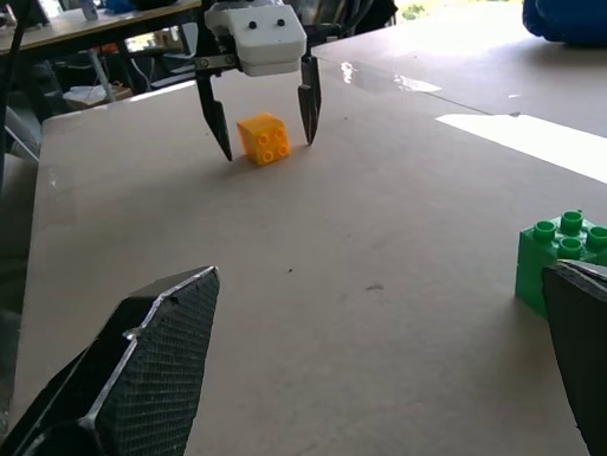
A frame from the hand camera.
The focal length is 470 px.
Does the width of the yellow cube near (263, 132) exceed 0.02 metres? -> yes
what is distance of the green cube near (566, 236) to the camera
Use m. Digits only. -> 0.21
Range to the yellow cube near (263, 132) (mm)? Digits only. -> 383
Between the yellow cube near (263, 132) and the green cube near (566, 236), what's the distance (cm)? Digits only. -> 25
